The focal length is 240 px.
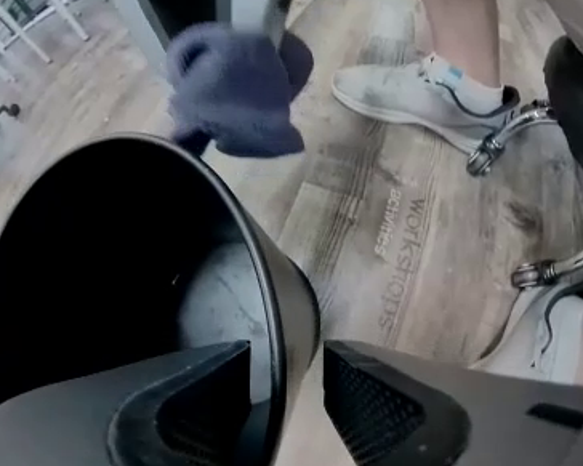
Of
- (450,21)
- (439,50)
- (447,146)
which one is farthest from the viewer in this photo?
(447,146)

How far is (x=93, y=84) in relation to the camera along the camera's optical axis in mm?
596

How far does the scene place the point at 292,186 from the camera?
37.2 centimetres

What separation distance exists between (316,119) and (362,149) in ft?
0.338

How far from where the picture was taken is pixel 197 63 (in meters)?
0.079

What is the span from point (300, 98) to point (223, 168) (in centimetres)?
20.0

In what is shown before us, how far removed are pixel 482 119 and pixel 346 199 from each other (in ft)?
0.767

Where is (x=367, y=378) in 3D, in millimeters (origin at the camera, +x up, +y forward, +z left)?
(-47, 70, -25)

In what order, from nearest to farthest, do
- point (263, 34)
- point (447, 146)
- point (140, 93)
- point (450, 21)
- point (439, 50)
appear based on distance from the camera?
point (263, 34) → point (450, 21) → point (439, 50) → point (447, 146) → point (140, 93)

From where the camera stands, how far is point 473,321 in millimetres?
277

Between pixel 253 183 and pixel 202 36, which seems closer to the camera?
pixel 202 36

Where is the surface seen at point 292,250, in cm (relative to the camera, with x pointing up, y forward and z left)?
(-2.5, 34.3, -0.1)

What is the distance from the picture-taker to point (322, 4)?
524 millimetres

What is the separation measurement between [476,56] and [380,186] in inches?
8.99

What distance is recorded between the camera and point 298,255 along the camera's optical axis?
340mm

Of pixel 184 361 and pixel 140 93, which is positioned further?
pixel 140 93

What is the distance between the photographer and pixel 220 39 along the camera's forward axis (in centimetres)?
7.3

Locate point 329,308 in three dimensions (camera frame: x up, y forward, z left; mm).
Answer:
(-100, 313, -50)

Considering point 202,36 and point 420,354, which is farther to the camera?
point 420,354

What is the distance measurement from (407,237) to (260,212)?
0.721ft

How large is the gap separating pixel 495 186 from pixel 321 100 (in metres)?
0.341

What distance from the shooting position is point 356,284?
1.041 ft

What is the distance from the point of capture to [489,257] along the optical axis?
0.972ft
